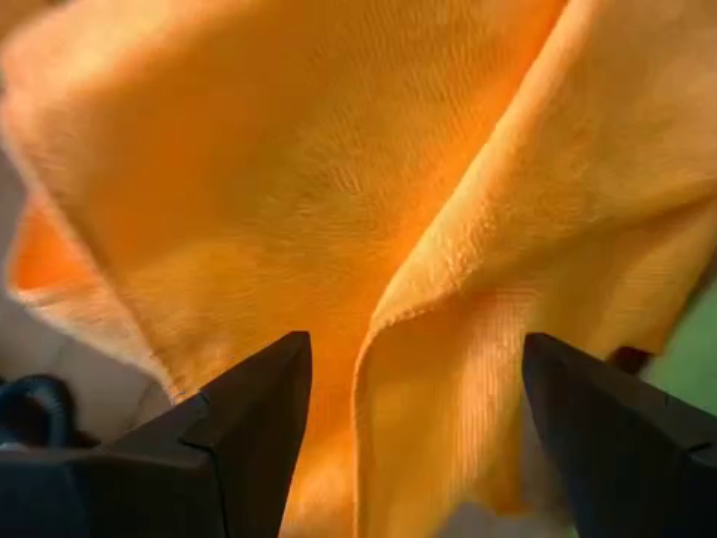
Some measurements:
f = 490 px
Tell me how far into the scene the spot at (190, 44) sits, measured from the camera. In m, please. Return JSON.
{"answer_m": 0.113}

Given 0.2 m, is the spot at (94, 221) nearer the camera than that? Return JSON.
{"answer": true}

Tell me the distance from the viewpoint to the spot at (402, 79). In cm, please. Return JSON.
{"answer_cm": 13.1}

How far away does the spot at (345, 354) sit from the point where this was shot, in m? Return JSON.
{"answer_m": 0.147}

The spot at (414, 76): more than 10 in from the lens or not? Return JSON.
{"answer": false}

